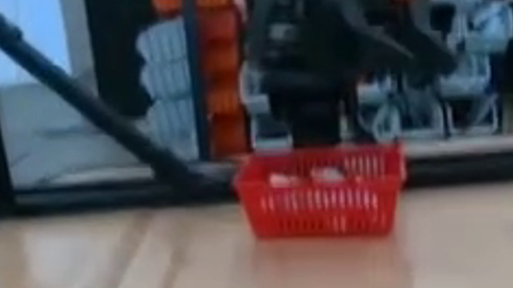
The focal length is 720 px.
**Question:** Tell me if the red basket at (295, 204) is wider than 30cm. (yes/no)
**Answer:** No.

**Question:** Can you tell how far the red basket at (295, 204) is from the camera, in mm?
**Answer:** 653

